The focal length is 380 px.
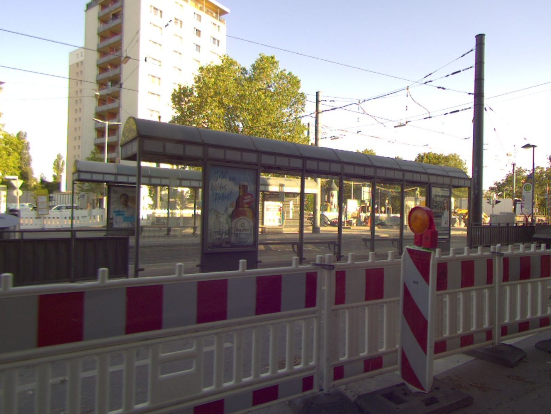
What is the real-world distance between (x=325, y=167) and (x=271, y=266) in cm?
294

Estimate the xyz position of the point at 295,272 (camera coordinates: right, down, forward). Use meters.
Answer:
(0.44, 1.38, 8.42)

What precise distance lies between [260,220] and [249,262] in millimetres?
12479

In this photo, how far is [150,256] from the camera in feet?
39.1

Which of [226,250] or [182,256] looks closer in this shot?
[226,250]

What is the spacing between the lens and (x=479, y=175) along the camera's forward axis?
1470cm

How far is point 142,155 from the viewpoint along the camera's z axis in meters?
7.45

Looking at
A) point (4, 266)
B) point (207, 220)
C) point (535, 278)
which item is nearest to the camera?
point (535, 278)

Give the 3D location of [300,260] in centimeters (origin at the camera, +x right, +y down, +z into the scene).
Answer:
(64, 131, 961)

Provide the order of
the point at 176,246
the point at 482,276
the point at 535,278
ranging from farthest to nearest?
the point at 176,246
the point at 535,278
the point at 482,276

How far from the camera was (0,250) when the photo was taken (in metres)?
6.32

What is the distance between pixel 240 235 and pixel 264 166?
2896 millimetres

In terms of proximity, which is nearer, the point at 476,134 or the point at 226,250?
the point at 226,250

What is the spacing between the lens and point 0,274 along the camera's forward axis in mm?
6338

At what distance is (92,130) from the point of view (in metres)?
71.8

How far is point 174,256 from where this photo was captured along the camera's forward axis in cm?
1197

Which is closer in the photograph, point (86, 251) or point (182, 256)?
point (86, 251)

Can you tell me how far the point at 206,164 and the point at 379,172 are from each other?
5501 millimetres

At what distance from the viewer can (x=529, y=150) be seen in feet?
56.8

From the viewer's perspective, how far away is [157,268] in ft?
27.5

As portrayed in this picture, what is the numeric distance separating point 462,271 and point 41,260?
6462mm

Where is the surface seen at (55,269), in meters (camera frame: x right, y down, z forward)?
(-3.73, 1.03, 6.75)

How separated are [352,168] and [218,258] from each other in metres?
4.53
